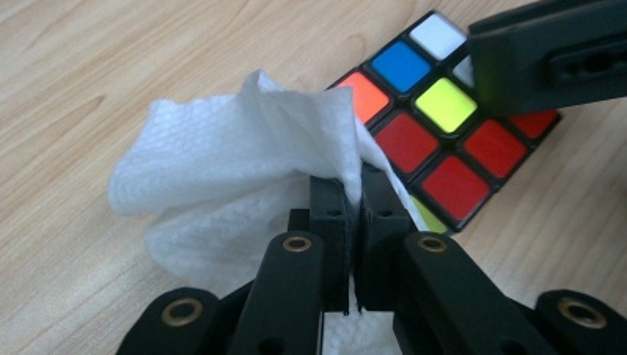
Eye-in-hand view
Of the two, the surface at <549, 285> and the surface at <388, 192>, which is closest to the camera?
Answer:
The surface at <388, 192>
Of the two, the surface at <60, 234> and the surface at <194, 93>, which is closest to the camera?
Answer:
The surface at <60, 234>
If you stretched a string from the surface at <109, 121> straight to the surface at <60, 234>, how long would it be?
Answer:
Roughly 52 millimetres
